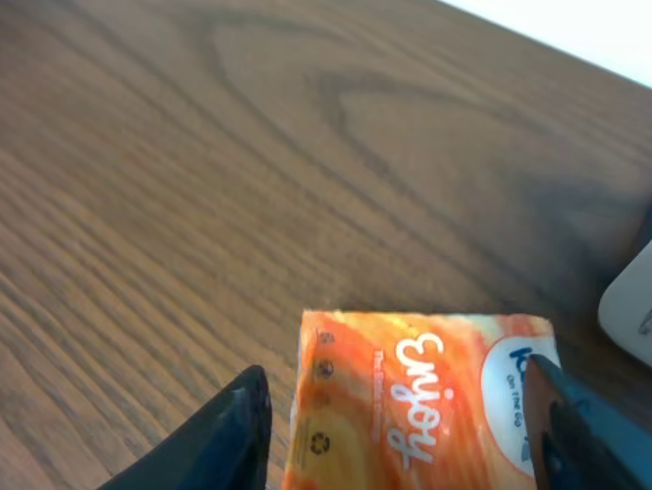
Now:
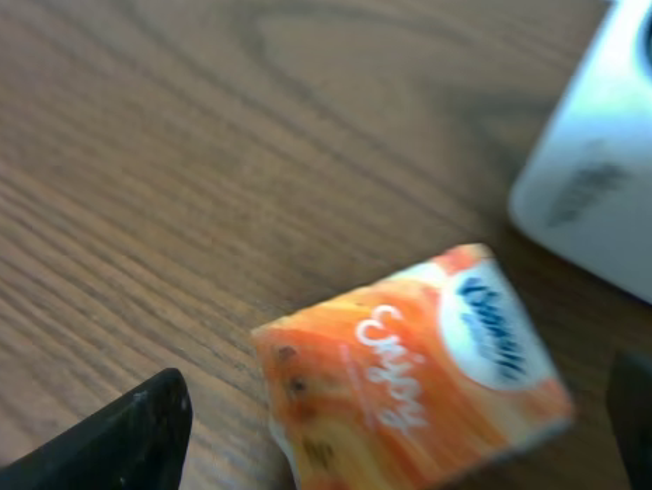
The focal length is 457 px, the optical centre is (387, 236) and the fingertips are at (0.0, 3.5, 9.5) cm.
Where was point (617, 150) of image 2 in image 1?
out of view
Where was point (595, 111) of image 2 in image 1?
out of view
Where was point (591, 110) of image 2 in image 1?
out of view
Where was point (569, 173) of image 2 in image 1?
out of view
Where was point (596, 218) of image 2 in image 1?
out of view
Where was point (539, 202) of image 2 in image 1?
[632, 307]
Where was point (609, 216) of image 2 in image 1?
out of view
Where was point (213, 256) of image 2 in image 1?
[283, 328]
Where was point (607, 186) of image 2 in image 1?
out of view
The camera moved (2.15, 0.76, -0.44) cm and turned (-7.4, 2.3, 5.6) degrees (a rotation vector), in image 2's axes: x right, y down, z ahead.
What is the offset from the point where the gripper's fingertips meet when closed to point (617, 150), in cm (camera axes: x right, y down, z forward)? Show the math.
In image 1: out of view, so can't triangulate
Depth by eye ≈ 12.7 cm
Right of the camera = (x − centre x) × depth ÷ focal length = (617 − 387) × 12.7 ÷ 457 = 6.4 cm
Down from the camera = (y − centre y) × depth ÷ focal length = (150 − 236) × 12.7 ÷ 457 = -2.4 cm
Offset = (right, down, depth) − fingertips = (6.4, -2.4, 12.7) − (0.0, 3.5, 9.5) = (6.4, -5.9, 3.2) cm
Would the fingertips close on that exact spot? no
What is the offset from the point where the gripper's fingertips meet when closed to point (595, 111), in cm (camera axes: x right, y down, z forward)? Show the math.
In image 1: out of view, so can't triangulate
Depth by eye ≈ 12.6 cm
Right of the camera = (x − centre x) × depth ÷ focal length = (595 − 387) × 12.6 ÷ 457 = 5.7 cm
Down from the camera = (y − centre y) × depth ÷ focal length = (111 − 236) × 12.6 ÷ 457 = -3.4 cm
Offset = (right, down, depth) − fingertips = (5.7, -3.4, 12.6) − (0.0, 3.5, 9.5) = (5.7, -6.9, 3.1) cm
Would the fingertips close on that exact spot? no
